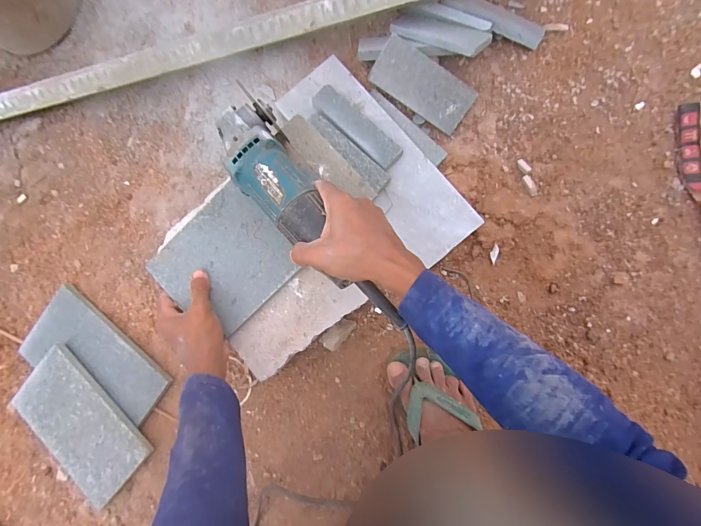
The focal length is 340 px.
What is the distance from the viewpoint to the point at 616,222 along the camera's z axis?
0.482m

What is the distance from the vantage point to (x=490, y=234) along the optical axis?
496mm

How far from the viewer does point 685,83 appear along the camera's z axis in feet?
1.593

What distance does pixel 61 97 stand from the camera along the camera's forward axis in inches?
22.25

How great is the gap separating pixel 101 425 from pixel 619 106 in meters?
0.933

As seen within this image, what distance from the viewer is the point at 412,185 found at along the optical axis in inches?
19.37

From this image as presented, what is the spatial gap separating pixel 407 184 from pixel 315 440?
1.341ft

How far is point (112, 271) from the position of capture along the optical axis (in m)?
0.586

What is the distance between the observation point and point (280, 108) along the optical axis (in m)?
0.523

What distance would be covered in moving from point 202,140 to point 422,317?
47.3cm

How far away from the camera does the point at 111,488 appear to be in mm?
538

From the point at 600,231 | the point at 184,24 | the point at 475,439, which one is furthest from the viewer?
the point at 184,24

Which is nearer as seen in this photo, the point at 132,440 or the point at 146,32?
the point at 132,440

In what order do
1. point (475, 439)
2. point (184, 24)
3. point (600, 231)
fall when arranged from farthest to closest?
point (184, 24), point (600, 231), point (475, 439)

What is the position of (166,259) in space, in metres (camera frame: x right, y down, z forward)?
(-0.252, -0.005, 0.465)

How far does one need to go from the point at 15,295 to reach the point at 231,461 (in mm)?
582

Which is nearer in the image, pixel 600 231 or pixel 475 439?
pixel 475 439

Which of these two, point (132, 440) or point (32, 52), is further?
point (32, 52)

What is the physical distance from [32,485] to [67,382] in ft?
0.705

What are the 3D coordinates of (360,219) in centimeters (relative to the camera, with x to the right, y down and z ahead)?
(1.0, -4.1, 31.8)

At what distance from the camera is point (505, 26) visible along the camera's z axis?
488 mm

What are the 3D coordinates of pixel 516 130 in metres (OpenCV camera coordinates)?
(0.249, -0.199, 0.511)

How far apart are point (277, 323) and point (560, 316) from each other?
39.9cm
